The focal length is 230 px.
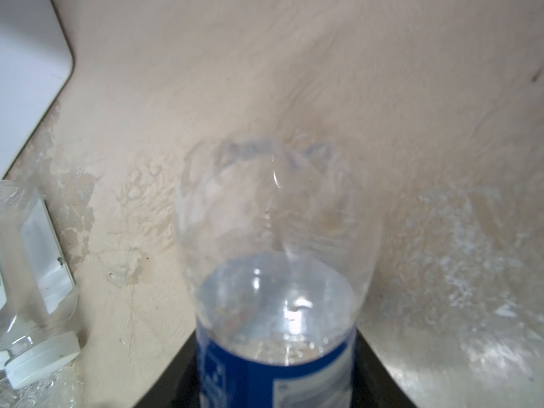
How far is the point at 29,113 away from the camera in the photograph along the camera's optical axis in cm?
21.1

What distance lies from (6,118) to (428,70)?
0.320 m

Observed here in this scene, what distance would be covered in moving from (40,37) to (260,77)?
194 millimetres

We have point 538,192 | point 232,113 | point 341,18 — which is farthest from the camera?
point 232,113

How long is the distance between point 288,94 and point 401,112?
5.6 centimetres

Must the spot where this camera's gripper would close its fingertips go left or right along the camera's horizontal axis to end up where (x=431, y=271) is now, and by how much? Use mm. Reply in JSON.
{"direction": "right", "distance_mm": 68}

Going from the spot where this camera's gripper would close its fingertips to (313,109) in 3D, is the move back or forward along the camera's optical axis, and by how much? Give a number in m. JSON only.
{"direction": "forward", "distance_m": 0.022}

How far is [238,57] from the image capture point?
0.135 meters

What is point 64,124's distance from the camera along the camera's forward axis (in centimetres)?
21.1

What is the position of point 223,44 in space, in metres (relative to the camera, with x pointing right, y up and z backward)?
(-0.029, 0.090, -0.139)

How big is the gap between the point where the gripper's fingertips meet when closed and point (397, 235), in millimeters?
67

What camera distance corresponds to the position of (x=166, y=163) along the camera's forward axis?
16.0cm

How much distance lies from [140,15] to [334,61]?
151 millimetres

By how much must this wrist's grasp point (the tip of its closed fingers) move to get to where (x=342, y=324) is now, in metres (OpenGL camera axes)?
(0.033, -0.004, -0.014)

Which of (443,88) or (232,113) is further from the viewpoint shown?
(232,113)

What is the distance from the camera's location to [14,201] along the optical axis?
0.818 ft

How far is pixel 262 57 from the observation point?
0.128m

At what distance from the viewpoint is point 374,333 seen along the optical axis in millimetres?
108

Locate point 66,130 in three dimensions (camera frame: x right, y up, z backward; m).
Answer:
(-0.185, 0.062, -0.209)

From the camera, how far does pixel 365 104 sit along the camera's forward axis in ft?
0.351

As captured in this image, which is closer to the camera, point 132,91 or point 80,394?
point 132,91

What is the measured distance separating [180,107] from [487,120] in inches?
6.40

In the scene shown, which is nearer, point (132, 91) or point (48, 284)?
point (132, 91)

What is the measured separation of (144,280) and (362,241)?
15.5 centimetres

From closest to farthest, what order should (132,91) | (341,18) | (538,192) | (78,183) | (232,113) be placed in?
(538,192), (341,18), (232,113), (132,91), (78,183)

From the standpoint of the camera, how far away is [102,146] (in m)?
0.189

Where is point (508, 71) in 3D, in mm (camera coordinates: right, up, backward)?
(91, 48, -86)
